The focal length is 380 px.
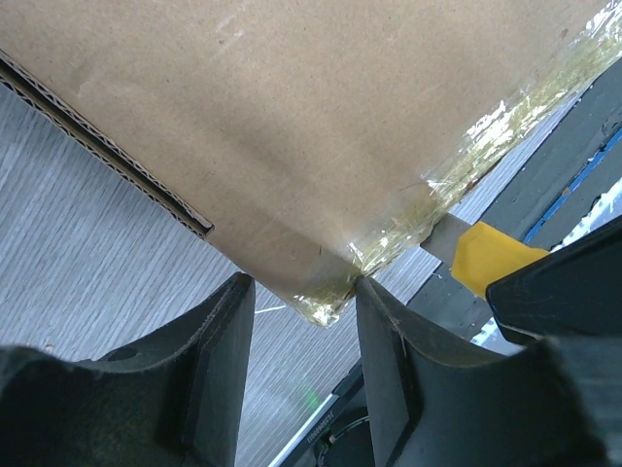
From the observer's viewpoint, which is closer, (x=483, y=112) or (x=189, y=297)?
(x=483, y=112)

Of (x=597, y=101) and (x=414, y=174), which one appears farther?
(x=597, y=101)

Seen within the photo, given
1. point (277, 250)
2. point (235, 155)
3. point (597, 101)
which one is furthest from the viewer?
point (597, 101)

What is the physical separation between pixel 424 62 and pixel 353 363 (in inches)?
8.82

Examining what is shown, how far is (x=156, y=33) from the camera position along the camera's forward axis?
0.256 feet

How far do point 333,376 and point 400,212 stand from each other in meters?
0.183

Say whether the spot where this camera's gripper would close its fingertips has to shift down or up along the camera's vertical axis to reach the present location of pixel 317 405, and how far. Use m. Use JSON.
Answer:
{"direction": "down", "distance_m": 0.111}

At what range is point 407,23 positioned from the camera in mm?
102

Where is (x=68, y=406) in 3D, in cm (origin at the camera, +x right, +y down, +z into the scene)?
(-2.6, 1.8, 4.0)

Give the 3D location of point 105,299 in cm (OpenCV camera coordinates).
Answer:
(-9.4, 2.9, 17.2)

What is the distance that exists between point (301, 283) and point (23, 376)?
10.0 cm

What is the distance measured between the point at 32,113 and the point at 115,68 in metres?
0.073

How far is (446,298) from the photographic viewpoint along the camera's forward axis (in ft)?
0.940

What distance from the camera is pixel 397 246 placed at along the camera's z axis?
0.144 meters

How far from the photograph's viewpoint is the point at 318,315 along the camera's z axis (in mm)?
143

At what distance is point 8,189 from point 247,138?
9.9cm

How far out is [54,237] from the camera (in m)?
0.149

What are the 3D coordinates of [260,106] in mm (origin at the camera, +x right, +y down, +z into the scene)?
(-13, -32, 95)

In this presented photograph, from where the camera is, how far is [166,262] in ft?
0.575

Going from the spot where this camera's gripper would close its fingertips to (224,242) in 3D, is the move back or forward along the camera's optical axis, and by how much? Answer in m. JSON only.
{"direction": "back", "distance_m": 0.040}

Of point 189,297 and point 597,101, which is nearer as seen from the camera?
point 189,297

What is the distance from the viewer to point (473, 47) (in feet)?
0.377

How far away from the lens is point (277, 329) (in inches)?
9.02

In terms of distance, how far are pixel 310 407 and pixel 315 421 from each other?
0.082ft

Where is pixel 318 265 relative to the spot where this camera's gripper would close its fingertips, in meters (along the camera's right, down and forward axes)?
(0.005, -0.008, -0.019)

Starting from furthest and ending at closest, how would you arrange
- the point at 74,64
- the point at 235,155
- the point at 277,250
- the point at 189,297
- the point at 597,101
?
the point at 597,101
the point at 189,297
the point at 277,250
the point at 235,155
the point at 74,64

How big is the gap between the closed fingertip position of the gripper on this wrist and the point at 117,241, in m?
0.081
